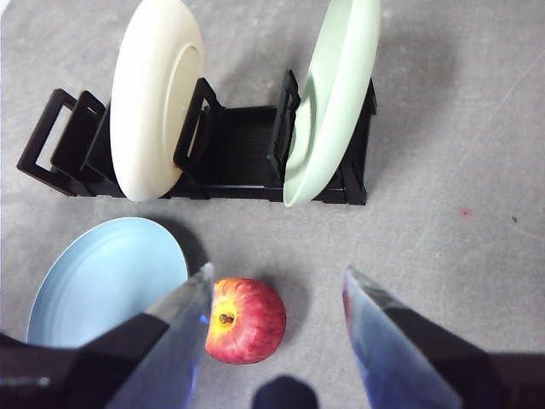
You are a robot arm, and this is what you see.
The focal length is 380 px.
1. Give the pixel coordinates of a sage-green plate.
(332, 95)
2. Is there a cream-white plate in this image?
yes
